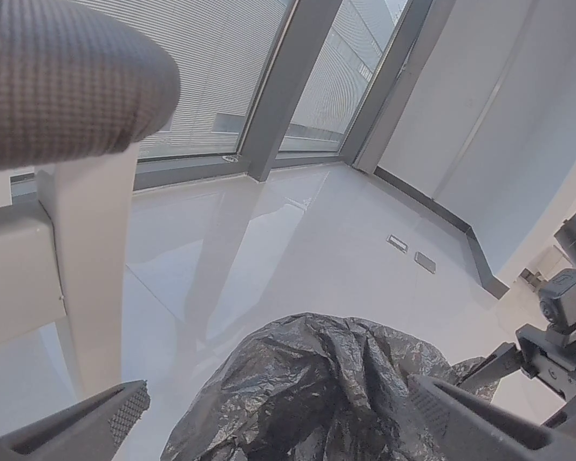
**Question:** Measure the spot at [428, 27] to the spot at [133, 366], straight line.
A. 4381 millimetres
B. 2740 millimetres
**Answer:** B

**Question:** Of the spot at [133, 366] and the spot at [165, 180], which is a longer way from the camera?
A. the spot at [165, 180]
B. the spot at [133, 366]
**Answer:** A

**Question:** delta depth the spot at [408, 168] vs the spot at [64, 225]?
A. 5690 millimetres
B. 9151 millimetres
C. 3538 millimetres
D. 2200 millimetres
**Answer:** D

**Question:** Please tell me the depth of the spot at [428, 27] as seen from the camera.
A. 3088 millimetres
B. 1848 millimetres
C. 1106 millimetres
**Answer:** B

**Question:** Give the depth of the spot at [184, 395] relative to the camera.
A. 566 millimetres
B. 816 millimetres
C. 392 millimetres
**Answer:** C

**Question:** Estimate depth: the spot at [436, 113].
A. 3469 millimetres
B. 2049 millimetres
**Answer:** B

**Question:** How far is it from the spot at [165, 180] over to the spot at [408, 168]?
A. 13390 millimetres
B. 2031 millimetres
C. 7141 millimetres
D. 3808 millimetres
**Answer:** B

